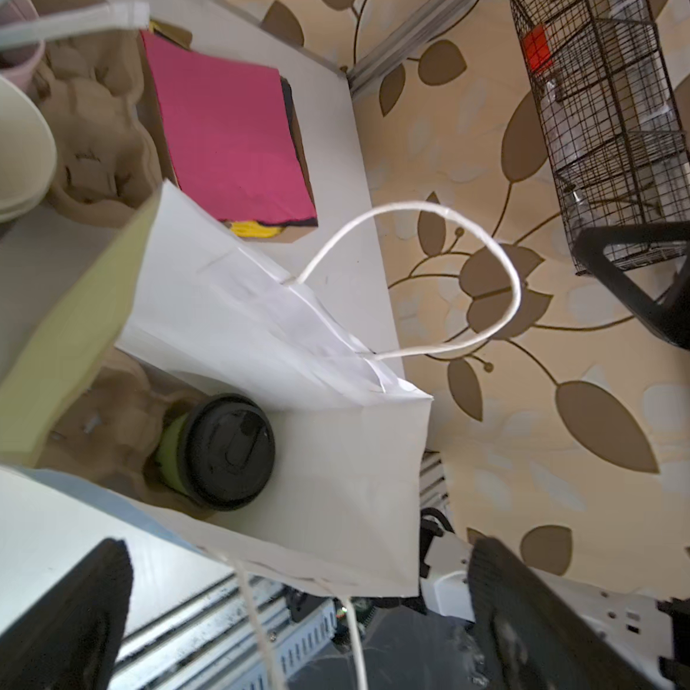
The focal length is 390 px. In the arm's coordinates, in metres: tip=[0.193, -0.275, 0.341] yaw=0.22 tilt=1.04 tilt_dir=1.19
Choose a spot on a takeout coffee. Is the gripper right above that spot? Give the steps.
Takeout coffee: pixel (225, 452)
Going straight down, the gripper lands at: (15, 505)
Gap right in the picture ~ 0.113 m
Gap up in the picture ~ 0.037 m
Picture right, in the arm's axes = (cos(yaw), sin(yaw)) = (cos(0.22), sin(0.22)) = (0.976, 0.218)
Picture up, in the arm's axes = (-sin(yaw), cos(yaw)) = (-0.218, 0.976)
Move = gap right * picture right + gap up * picture up = 0.113 * (0.976, 0.218) + 0.037 * (-0.218, 0.976) = (0.102, 0.061) m
Goal = tip + move = (0.193, -0.275) + (0.102, 0.061) = (0.295, -0.214) m
Distance to move = sqrt(0.102**2 + 0.061**2) = 0.119 m
Lined up (within 0.02 m)? 0.119 >= 0.02, so no
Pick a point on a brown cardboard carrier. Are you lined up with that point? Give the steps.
Brown cardboard carrier: pixel (112, 412)
Going straight down, the gripper lands at: (15, 505)
Gap right in the picture ~ 0.054 m
Gap up in the picture ~ 0.072 m
Picture right, in the arm's axes = (cos(yaw), sin(yaw)) = (cos(0.22), sin(0.22)) = (0.976, 0.218)
Picture up, in the arm's axes = (-sin(yaw), cos(yaw)) = (-0.218, 0.976)
Move = gap right * picture right + gap up * picture up = 0.054 * (0.976, 0.218) + 0.072 * (-0.218, 0.976) = (0.037, 0.082) m
Goal = tip + move = (0.193, -0.275) + (0.037, 0.082) = (0.230, -0.193) m
Distance to move = sqrt(0.037**2 + 0.082**2) = 0.090 m
Lined up (within 0.02 m)? 0.090 >= 0.02, so no
